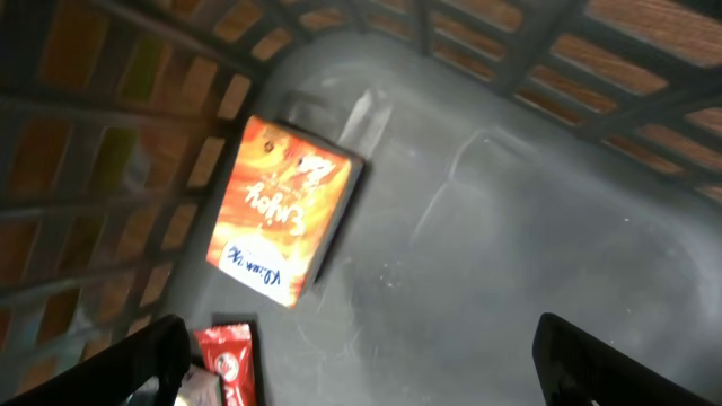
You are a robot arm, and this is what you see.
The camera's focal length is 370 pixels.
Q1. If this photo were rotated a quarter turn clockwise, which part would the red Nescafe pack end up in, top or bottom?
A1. top

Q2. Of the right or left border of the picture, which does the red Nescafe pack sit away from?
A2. right

